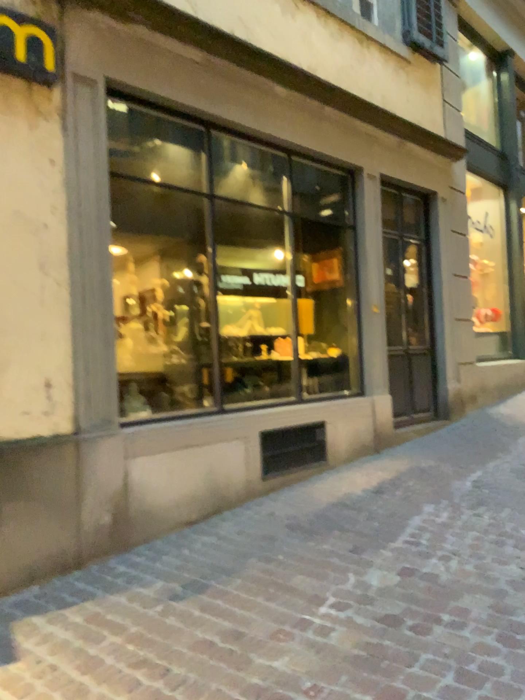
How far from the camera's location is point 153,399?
13.4 ft

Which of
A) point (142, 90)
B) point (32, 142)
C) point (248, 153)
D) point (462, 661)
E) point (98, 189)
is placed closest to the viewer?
point (462, 661)

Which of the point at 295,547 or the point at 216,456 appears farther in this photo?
the point at 216,456

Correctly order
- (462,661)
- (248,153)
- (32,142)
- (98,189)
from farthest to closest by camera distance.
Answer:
(248,153) > (98,189) > (32,142) > (462,661)

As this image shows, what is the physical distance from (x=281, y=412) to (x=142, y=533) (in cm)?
134

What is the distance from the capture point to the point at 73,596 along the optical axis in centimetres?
277

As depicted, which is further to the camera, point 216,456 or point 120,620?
point 216,456

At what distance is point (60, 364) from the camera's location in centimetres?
307

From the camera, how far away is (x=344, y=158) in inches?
196

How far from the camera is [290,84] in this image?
444cm

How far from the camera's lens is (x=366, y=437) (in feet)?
16.0

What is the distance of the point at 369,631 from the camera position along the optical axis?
7.38 ft

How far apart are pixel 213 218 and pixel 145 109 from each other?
809 mm

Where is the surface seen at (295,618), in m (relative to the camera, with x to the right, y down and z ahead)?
(0.14, 1.12, 2.38)

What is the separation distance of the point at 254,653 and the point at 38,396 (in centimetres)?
163

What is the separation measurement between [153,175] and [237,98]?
0.80 m

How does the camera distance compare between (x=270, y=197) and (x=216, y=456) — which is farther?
(x=270, y=197)

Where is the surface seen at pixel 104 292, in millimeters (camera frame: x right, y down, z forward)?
(-877, -277, 3262)

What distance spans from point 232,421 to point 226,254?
1146mm

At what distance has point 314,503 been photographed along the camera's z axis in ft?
12.6

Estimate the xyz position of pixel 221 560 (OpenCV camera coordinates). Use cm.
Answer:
(-21, 112, 302)

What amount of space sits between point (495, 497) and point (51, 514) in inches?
102

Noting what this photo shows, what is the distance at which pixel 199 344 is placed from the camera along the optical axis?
4129 millimetres
